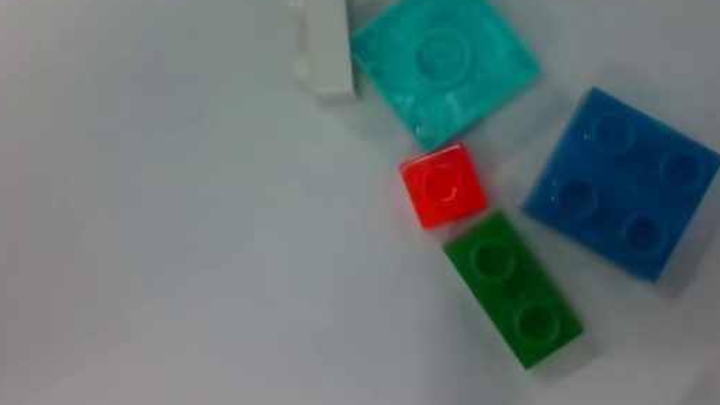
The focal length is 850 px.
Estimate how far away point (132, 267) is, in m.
0.199
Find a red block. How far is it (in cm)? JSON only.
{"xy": [439, 179], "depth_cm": 18.9}
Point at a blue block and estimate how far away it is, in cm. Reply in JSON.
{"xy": [623, 180], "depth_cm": 18.5}
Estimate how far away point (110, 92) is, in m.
0.205
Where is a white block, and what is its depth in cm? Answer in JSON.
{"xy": [318, 4], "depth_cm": 19.1}
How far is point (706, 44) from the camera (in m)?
0.195
